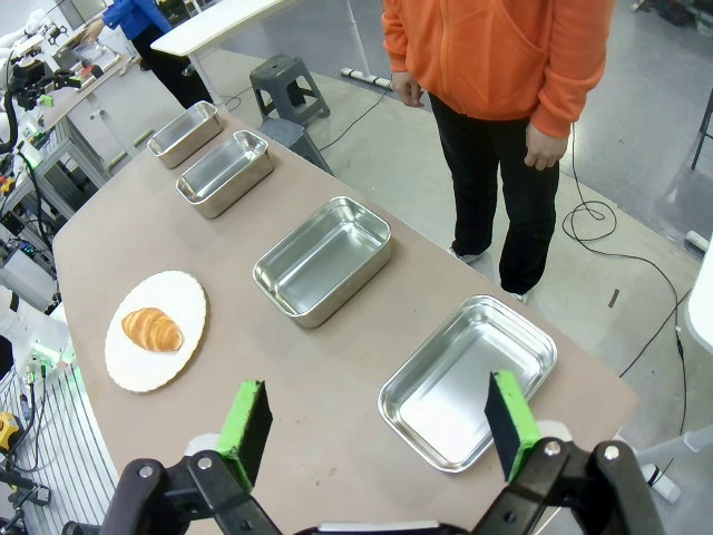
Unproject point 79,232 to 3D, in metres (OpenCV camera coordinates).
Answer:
(-0.717, -0.113, 0.863)

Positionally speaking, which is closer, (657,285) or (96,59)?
(657,285)

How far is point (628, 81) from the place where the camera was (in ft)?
6.053

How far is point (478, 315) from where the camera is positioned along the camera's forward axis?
0.466m

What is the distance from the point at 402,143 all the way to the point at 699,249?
1.553m

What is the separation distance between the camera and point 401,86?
91.2 centimetres

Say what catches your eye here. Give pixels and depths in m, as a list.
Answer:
- bread [152,330]: 0.571 m
- outer pan [468,381]: 0.454 m

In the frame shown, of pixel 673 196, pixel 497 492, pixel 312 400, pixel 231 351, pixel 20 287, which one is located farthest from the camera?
pixel 20 287

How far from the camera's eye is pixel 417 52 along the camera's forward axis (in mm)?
714

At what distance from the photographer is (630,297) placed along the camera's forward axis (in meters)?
1.256

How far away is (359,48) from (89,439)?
290.6cm

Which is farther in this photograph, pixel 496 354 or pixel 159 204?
pixel 159 204

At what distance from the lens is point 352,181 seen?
78.08 inches

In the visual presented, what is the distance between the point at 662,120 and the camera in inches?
64.25

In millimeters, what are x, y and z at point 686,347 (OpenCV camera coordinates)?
(1195, 257, 1089)

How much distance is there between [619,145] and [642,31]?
160.5 cm

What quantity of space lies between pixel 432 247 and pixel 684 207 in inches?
62.97

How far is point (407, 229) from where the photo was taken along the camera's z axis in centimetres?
59.1
